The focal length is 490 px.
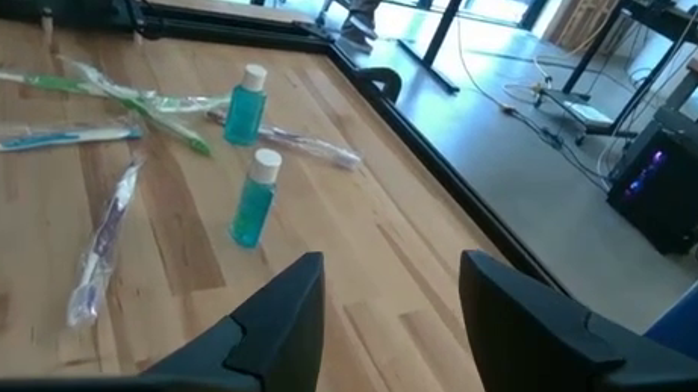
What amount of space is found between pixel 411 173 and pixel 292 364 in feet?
1.85

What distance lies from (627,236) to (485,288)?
293.8cm

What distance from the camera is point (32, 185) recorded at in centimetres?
40.3

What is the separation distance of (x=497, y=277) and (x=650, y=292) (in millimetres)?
2600

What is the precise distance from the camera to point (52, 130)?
1.502 feet

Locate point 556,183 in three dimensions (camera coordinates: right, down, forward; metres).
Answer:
(1.207, -0.071, 2.827)

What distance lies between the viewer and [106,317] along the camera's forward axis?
337 millimetres

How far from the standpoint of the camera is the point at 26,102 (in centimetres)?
47.9

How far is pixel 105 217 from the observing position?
1.300ft

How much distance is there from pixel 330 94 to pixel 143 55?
261mm

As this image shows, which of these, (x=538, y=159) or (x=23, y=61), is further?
(x=538, y=159)

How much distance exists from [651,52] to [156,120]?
16.397 ft

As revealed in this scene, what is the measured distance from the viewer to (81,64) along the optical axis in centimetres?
53.0

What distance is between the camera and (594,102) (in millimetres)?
3925

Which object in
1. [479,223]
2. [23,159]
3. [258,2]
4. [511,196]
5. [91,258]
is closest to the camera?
[91,258]

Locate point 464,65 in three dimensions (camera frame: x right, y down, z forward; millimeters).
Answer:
(924, -1046, 3890)

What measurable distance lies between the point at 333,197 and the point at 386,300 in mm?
140

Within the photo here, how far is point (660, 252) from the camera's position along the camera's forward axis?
103.42 inches

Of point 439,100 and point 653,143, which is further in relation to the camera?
point 439,100

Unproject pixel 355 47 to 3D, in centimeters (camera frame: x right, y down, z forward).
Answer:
(4.3, -102.2, 334.4)

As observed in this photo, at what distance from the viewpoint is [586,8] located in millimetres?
5239

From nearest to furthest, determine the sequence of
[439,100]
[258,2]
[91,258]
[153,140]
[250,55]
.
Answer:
[91,258]
[153,140]
[250,55]
[258,2]
[439,100]
